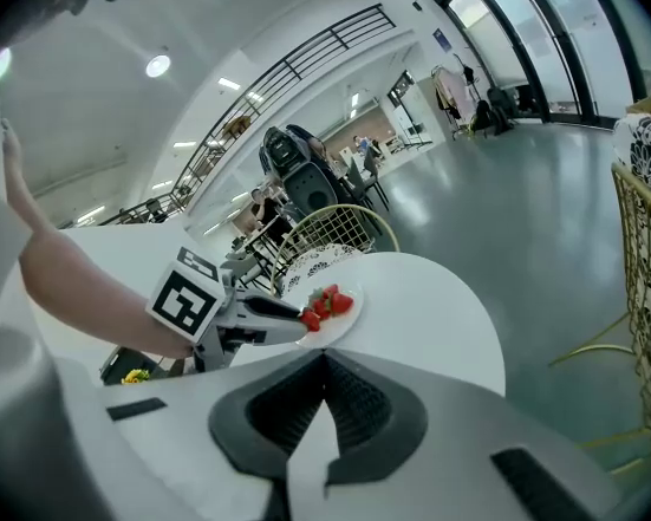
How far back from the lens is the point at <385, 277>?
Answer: 29.9 cm
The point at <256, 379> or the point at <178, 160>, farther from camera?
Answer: The point at <178, 160>
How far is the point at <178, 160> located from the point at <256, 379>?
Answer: 641.3 cm
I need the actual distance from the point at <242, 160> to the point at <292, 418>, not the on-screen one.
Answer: 499.5 cm
